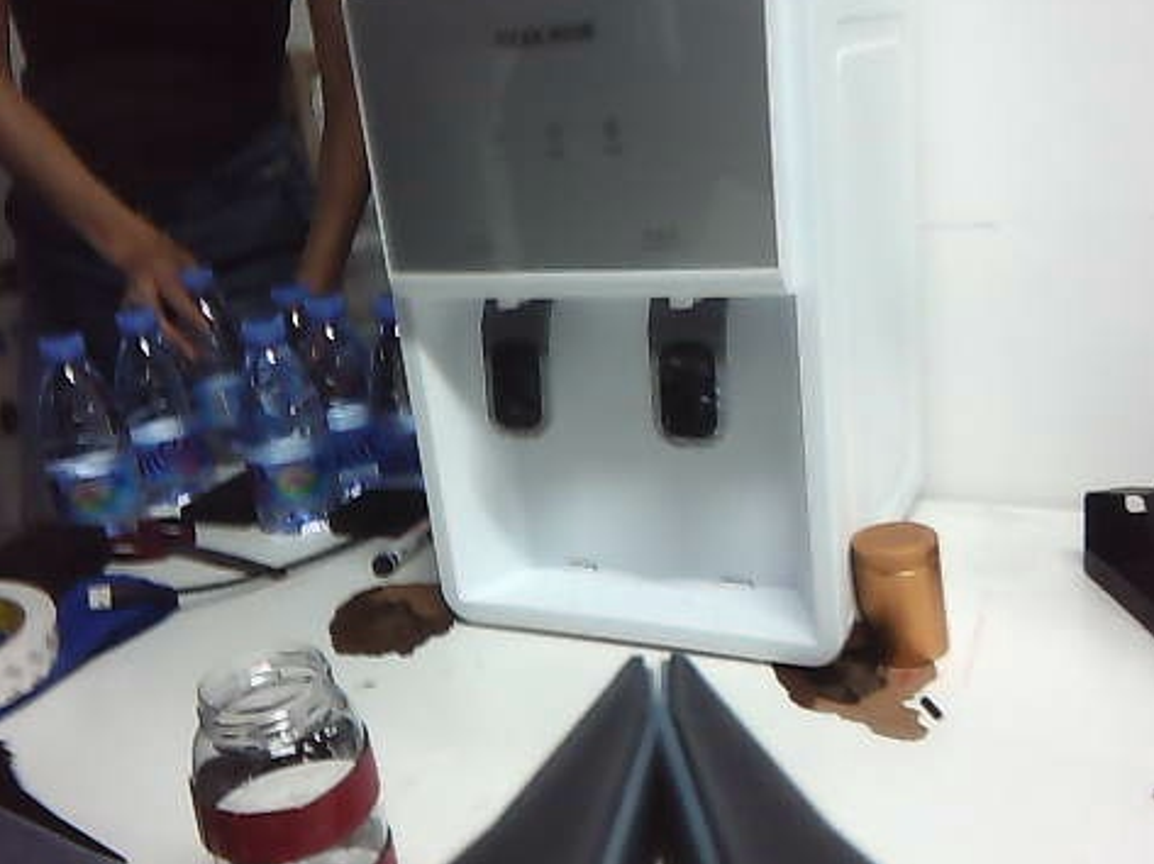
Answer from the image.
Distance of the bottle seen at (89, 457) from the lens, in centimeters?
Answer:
Depth: 86.4 cm.
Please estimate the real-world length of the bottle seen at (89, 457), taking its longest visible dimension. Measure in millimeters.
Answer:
Best guess, 152 mm.
